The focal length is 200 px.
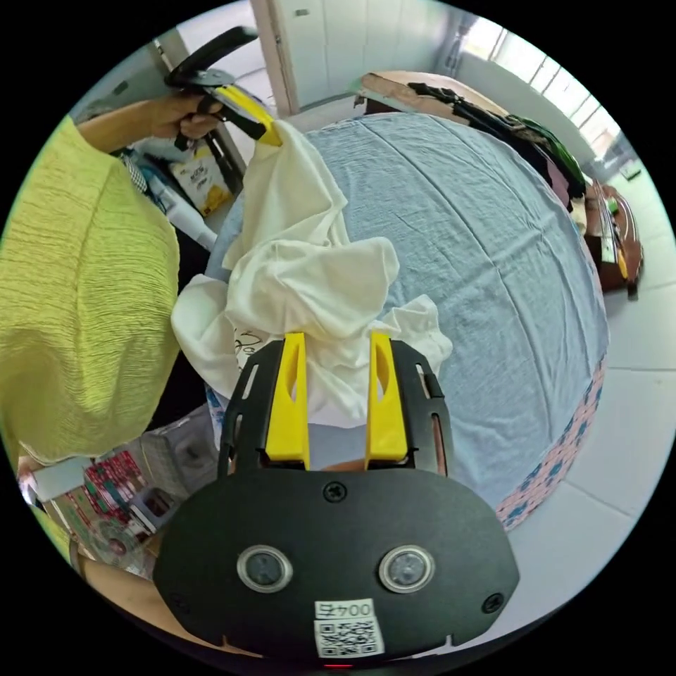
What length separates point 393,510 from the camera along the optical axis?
0.131 ft

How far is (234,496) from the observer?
0.04m

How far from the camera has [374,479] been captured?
0.155ft

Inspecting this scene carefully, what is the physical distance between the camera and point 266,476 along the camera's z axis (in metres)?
0.05

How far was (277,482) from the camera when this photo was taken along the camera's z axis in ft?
0.15

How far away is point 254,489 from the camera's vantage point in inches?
1.75

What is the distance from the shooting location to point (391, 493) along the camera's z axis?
0.144ft

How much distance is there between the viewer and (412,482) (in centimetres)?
4.6

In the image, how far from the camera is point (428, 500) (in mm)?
41
